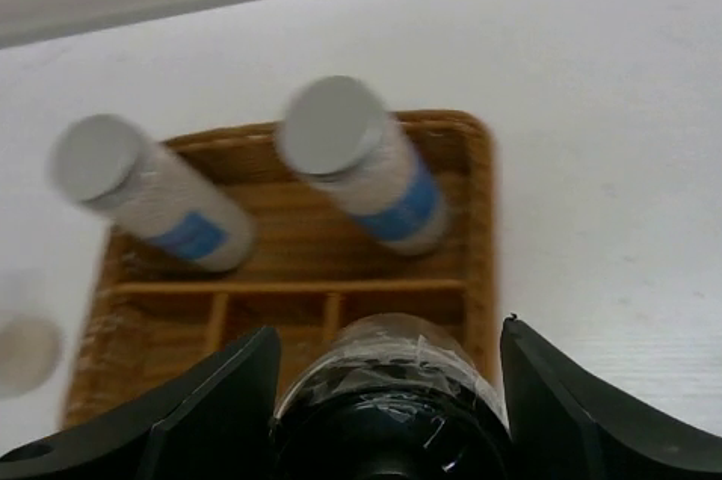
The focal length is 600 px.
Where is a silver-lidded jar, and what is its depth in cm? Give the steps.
Pixel: (340, 141)
Endpoints: (334, 201), (402, 134)
Apparent size = √((402 - 334)² + (201 - 134)²) = 95 px
True size ≈ 5.2 cm
Distance = focal length × true size / apparent size = 600 × 5.2 / 95 = 32.8 cm
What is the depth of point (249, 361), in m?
0.118
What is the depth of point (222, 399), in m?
0.101
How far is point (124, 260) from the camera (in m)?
0.444
